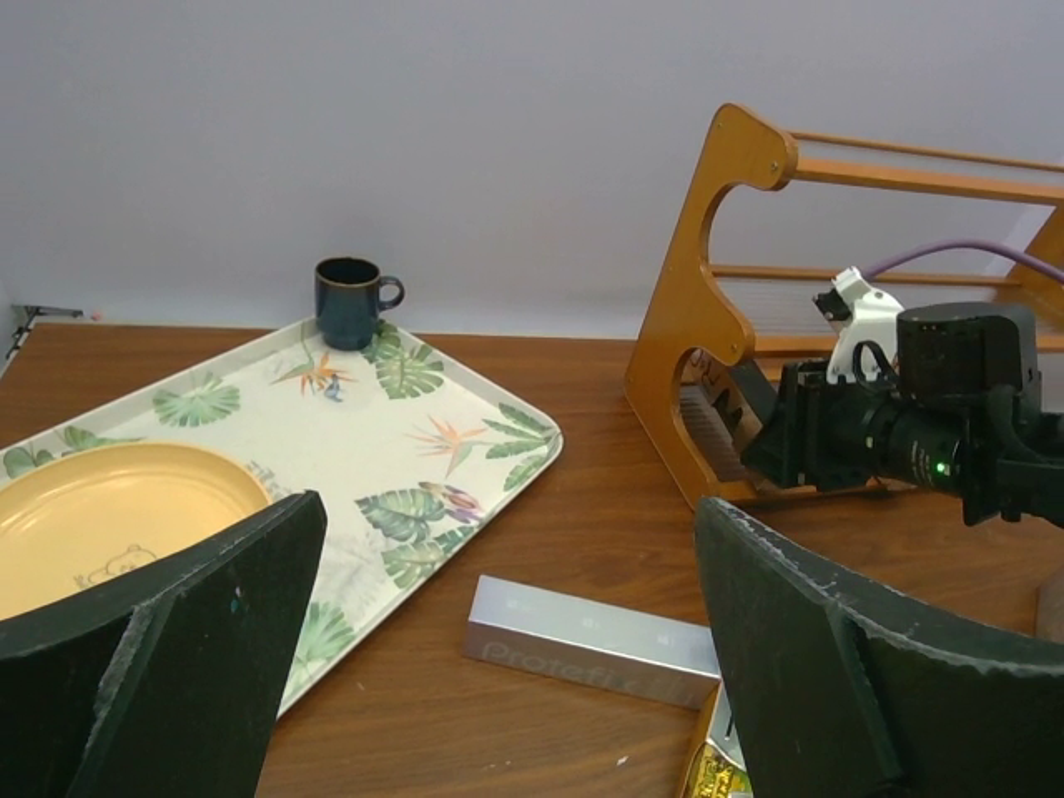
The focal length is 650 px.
Carrying the silver toothpaste to the dark mug means a horizontal move to the left in the frame.
For the yellow plate at x=100, y=516 to be centred across the width of the image, it must move to the right.
The dark mug at x=349, y=300 is offset from the leaf-patterned tray at x=416, y=449, in the camera's directions, by 76mm left, 142mm up and 54mm forward.
the depth move for the dark mug to reach the silver toothpaste, relative to the camera, is closer
In image terms, the vertical direction the silver toothpaste must move to reach the yellow plate at x=100, y=516 is up.
